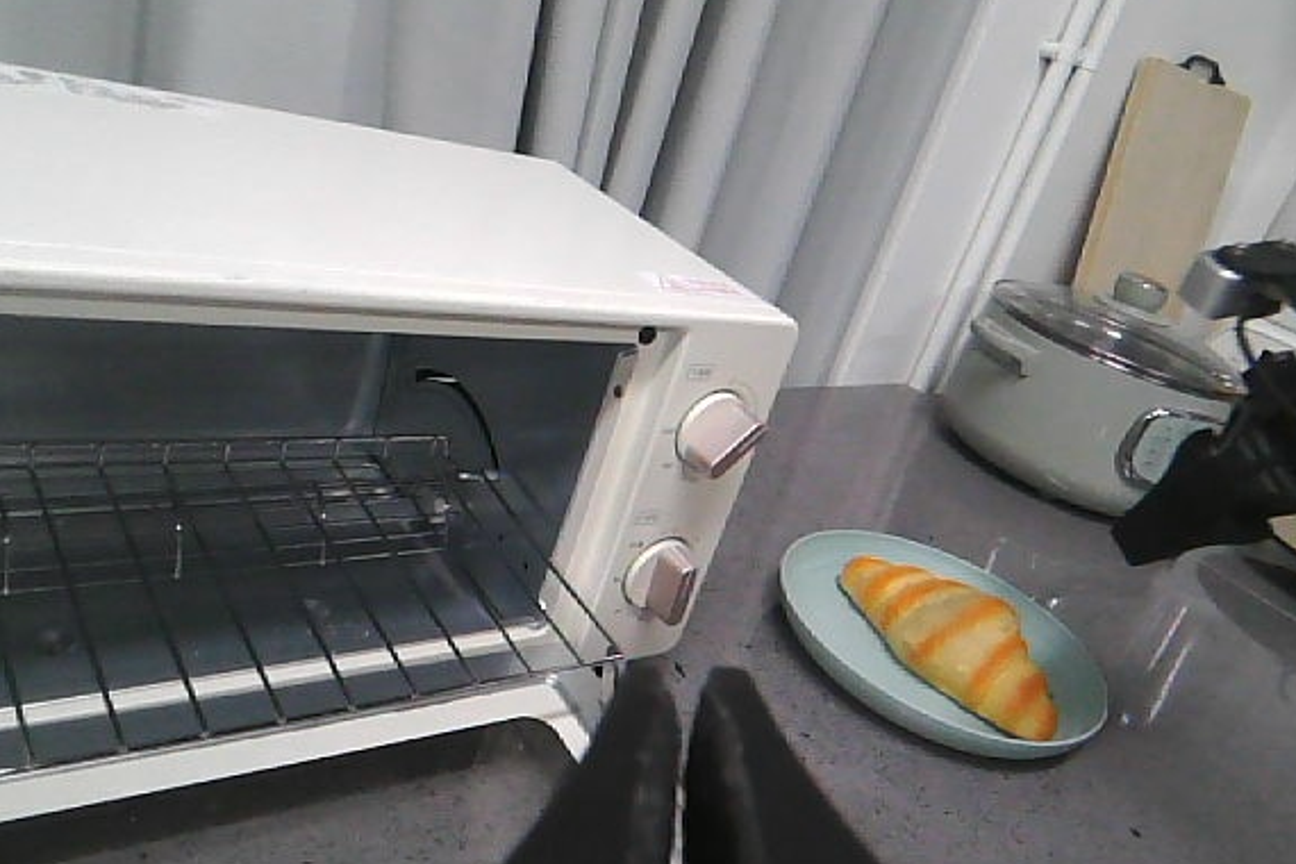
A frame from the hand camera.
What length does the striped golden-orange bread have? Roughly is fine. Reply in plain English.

close to 5 in

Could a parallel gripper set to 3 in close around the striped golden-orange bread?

Yes

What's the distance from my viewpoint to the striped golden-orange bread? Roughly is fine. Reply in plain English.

That's 24 in.

